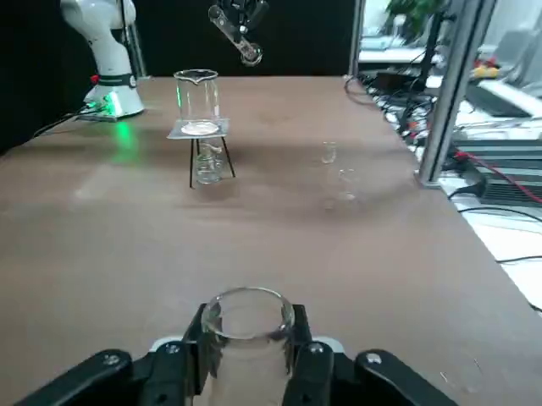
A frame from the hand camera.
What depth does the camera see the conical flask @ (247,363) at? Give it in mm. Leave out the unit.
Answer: 129
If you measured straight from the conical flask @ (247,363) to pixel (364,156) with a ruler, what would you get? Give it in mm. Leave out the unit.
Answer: 863
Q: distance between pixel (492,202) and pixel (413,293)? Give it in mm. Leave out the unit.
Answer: 362
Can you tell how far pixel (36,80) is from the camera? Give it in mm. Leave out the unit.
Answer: 1071
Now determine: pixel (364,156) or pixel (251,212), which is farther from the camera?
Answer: pixel (364,156)
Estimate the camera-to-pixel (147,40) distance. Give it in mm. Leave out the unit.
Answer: 1741
